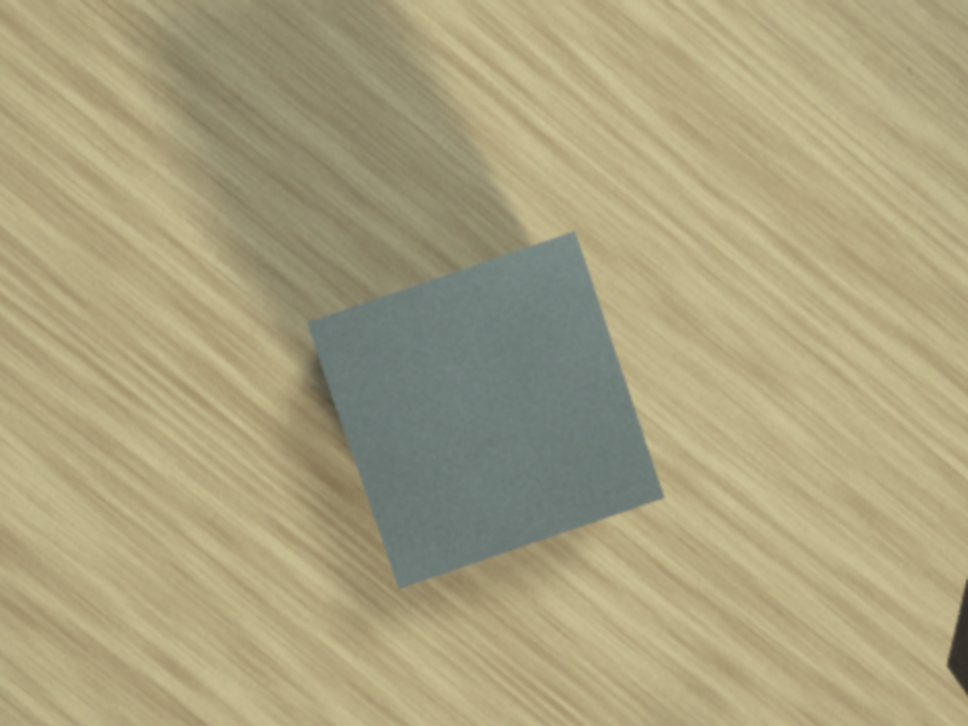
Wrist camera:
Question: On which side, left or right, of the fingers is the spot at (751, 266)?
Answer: Right.

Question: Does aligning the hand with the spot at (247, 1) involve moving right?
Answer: nope

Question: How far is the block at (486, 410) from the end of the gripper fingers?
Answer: About 4.4 cm.

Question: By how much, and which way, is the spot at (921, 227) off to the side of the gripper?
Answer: Something like 8.8 cm right.

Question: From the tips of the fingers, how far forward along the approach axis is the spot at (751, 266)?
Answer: 8.9 cm.

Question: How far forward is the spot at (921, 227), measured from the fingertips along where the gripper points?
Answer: 9.2 cm along the approach axis.

